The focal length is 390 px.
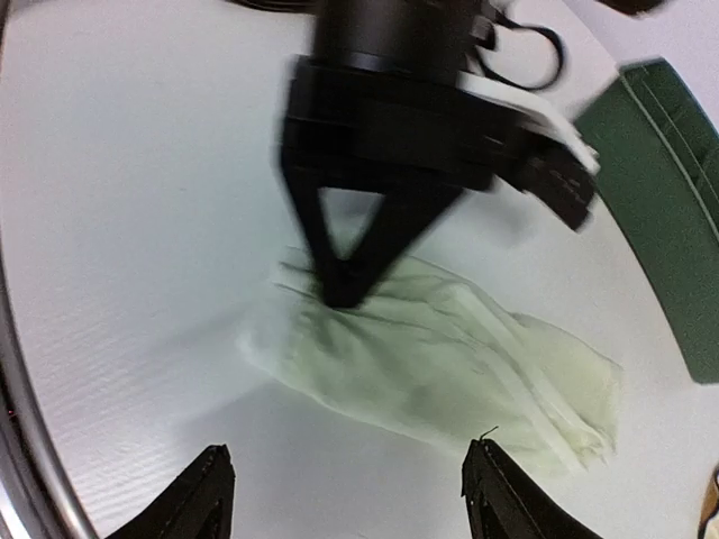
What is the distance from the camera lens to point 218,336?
16.4 centimetres

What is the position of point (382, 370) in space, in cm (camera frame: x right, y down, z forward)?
(1.4, 4.6, 17.5)

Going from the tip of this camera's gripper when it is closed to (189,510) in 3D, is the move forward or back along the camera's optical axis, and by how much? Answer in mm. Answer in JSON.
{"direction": "back", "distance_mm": 29}

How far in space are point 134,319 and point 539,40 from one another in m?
0.472

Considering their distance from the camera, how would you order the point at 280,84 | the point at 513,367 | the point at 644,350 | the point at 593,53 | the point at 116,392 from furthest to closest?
1. the point at 593,53
2. the point at 644,350
3. the point at 280,84
4. the point at 513,367
5. the point at 116,392

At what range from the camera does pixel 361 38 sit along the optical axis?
0.101m

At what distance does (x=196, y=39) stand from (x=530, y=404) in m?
0.308

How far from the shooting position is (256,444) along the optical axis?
154 mm

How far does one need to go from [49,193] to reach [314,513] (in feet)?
0.677

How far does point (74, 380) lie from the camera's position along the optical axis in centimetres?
13.8

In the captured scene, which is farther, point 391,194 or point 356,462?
point 356,462

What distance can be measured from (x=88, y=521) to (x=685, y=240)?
0.413 m

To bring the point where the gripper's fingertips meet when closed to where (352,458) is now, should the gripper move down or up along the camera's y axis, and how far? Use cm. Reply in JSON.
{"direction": "down", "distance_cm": 3.4}

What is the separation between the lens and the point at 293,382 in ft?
0.549

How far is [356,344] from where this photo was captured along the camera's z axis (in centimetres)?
17.7

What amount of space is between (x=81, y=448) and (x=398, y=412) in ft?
0.487

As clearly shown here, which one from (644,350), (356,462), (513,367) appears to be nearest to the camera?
(356,462)

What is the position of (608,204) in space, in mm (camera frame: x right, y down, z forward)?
(221, -56, 279)

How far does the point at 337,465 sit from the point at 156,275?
0.395 ft

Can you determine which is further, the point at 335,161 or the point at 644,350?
the point at 644,350

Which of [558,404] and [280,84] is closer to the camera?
[558,404]

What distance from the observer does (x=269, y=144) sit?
20.4cm

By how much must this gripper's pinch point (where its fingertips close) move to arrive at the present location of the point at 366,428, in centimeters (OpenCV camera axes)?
(0.8, 2.2, 7.6)

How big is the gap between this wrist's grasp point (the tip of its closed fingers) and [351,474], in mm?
79

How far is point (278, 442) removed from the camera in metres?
0.157

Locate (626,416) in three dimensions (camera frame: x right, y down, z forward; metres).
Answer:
(0.201, 0.107, 0.220)

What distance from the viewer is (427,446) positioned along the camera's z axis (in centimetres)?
17.5
